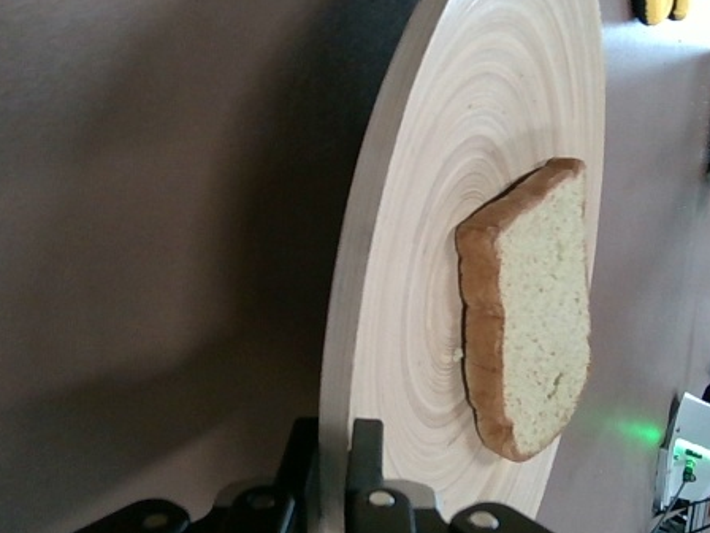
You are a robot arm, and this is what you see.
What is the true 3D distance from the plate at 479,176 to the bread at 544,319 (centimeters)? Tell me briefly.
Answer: 8.8 centimetres or so.
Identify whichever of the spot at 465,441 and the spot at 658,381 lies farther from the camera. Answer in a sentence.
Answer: My answer is the spot at 658,381.
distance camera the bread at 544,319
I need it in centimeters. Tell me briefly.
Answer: Approximately 31.5 centimetres.
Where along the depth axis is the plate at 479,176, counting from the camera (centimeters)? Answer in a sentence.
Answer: The plate at 479,176 sits about 27.8 centimetres away.
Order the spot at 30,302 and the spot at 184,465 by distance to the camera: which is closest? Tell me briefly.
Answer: The spot at 30,302, by the look of it.
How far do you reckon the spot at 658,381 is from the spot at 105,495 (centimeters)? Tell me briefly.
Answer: Close to 94.4 centimetres.
